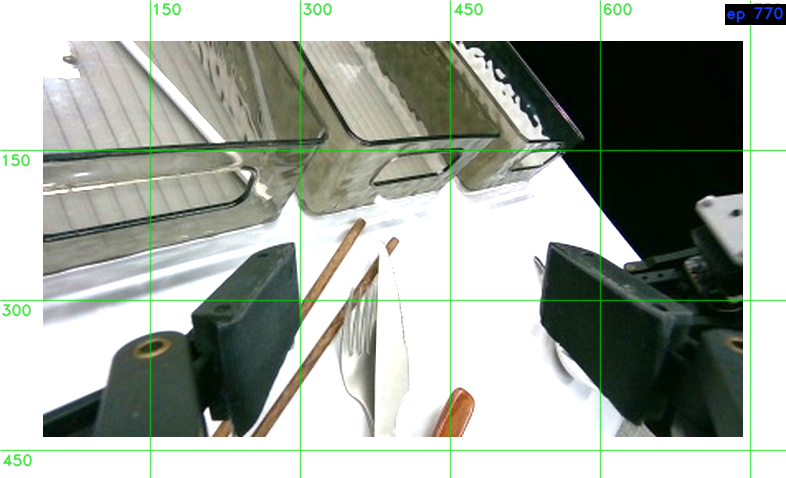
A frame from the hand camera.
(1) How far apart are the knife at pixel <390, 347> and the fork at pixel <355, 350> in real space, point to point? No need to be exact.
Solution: about 2 centimetres
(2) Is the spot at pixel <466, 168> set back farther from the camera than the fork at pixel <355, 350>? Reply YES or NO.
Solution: YES
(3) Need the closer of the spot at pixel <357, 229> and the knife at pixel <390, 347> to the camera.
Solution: the knife at pixel <390, 347>
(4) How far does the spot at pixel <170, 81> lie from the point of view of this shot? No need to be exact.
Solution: about 24 centimetres
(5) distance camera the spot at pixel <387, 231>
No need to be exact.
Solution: about 27 centimetres
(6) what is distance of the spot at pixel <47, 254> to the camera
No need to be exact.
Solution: about 14 centimetres
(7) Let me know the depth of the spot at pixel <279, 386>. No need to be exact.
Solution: about 18 centimetres
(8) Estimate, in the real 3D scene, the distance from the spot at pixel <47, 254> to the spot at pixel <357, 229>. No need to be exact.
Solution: about 16 centimetres
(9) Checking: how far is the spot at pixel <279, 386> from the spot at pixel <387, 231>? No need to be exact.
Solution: about 13 centimetres
